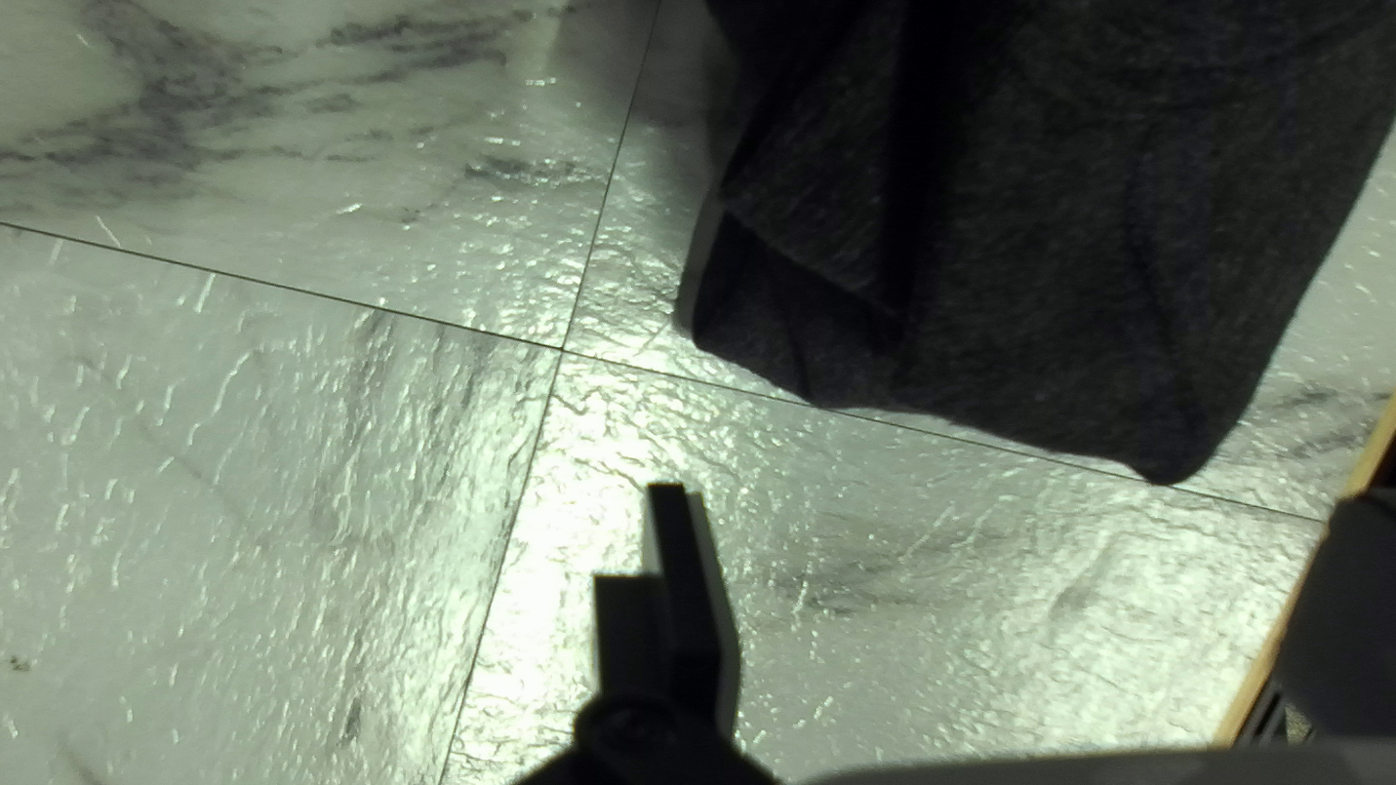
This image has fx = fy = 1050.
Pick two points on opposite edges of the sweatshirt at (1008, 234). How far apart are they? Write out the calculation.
Actual size ≈ 14.7 cm
Opposite edges: (709, 234), (1337, 234)
Apparent size = 1337 - 709 = 628 px
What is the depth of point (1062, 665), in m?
0.366
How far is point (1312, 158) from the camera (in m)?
0.231
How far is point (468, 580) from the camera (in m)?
0.274
